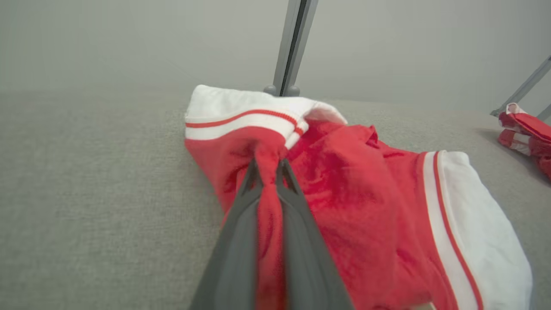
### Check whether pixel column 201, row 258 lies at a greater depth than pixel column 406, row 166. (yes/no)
no

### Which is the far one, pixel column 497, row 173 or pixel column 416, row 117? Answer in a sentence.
Of pixel column 497, row 173 and pixel column 416, row 117, the more distant from the viewpoint is pixel column 416, row 117.

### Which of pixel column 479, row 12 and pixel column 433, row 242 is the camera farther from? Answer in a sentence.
Between pixel column 433, row 242 and pixel column 479, row 12, the one that lies farther from the camera is pixel column 479, row 12.

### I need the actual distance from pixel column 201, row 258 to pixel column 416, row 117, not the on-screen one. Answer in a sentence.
The 3D distance between pixel column 201, row 258 and pixel column 416, row 117 comes to 0.385 m.

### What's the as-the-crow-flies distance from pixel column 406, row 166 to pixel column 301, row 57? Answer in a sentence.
As the crow flies, pixel column 406, row 166 to pixel column 301, row 57 is 0.461 m.

